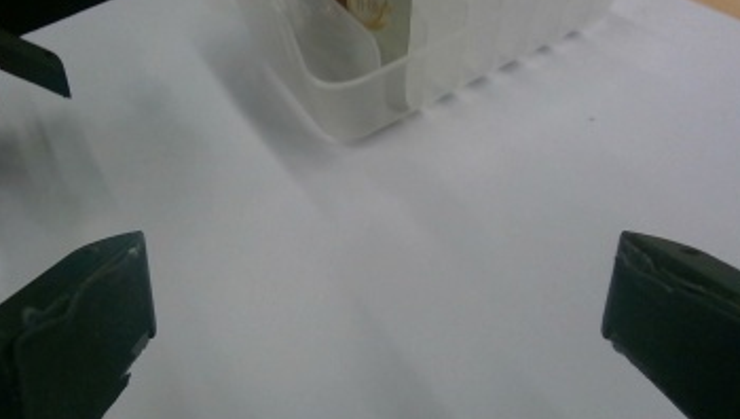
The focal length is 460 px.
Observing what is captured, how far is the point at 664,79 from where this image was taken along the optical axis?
0.920 ft

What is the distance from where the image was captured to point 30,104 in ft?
1.035

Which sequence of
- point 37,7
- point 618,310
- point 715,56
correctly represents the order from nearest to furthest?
point 618,310 → point 715,56 → point 37,7

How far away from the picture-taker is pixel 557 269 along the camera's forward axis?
0.713ft

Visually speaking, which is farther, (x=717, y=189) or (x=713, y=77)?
(x=713, y=77)

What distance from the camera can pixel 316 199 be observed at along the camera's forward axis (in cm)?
25.0

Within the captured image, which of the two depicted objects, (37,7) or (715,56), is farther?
(37,7)

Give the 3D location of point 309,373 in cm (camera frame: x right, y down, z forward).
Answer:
(-2.7, 7.2, 19.8)

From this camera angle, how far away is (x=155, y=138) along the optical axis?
286 mm

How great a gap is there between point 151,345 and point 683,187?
0.887 feet

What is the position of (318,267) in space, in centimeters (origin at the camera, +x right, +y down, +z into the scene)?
(-2.6, 2.9, 22.7)

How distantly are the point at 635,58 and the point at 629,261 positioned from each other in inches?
10.30

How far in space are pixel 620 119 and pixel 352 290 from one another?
178mm

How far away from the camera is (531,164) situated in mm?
253

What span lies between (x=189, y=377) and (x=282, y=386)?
43 millimetres

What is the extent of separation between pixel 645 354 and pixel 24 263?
28.6 cm

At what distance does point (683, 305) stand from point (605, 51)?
0.889 ft

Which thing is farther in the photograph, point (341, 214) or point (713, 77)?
point (713, 77)

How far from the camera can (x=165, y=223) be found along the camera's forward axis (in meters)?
0.248

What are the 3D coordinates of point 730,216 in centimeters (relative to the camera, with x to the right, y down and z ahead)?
(16.8, 0.4, 22.6)

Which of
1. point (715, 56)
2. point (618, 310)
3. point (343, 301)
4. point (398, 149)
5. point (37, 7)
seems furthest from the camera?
point (37, 7)

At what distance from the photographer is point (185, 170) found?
0.883ft

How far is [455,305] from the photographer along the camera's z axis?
0.692 ft
